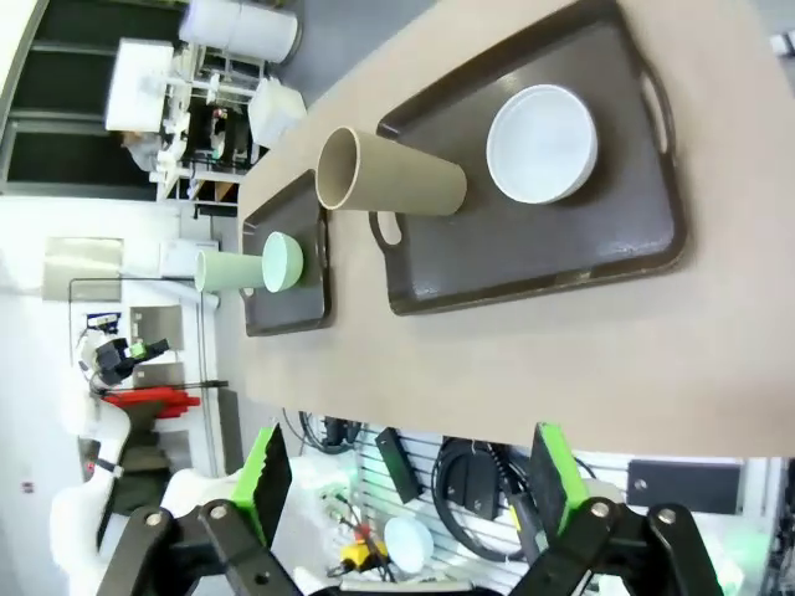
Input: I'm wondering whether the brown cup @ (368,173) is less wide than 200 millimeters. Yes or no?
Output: yes
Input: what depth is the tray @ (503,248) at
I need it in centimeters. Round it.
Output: 48 centimeters
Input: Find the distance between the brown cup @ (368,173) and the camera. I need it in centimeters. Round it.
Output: 42 centimeters
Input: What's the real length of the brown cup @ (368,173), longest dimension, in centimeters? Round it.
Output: 17 centimeters
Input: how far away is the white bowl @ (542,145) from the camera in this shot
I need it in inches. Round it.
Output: 17 inches
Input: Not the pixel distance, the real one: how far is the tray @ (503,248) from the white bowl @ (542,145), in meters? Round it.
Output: 0.12 meters
